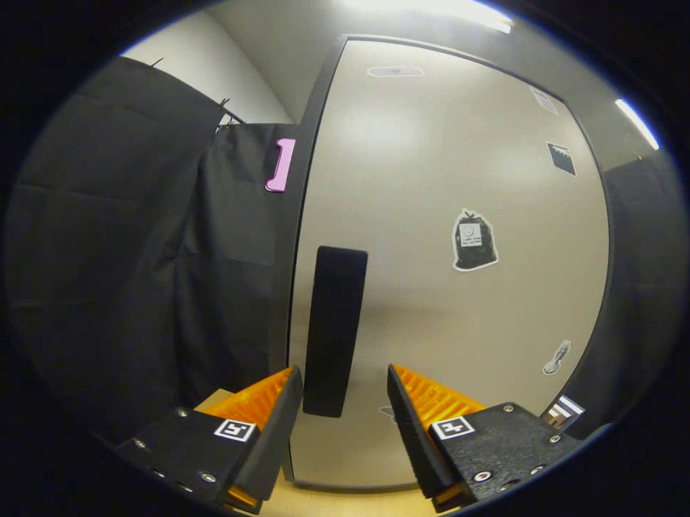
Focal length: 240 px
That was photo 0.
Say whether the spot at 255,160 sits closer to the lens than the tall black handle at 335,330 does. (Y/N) N
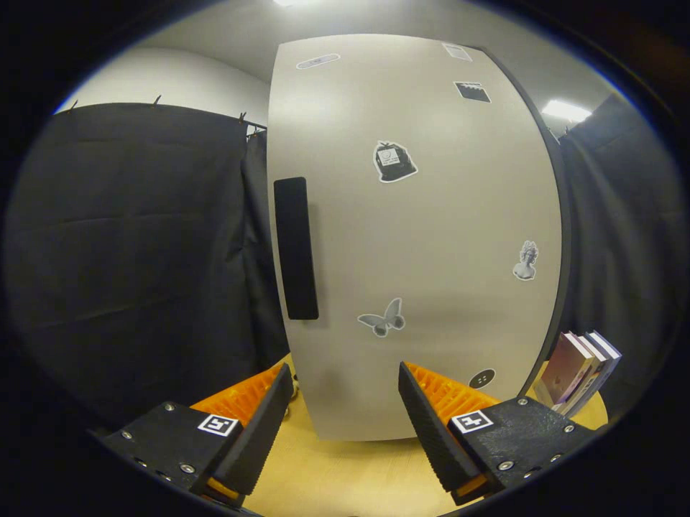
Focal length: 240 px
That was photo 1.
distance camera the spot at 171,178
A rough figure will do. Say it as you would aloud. Seventy-two centimetres
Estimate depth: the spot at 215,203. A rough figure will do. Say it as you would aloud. Ninety-one centimetres
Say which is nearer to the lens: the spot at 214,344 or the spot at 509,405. The spot at 509,405
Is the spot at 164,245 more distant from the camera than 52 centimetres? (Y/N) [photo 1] Y
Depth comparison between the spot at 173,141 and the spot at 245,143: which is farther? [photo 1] The spot at 245,143
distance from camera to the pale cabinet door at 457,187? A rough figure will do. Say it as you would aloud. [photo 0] Seventeen centimetres
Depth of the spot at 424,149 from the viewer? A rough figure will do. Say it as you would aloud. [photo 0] Seventeen centimetres
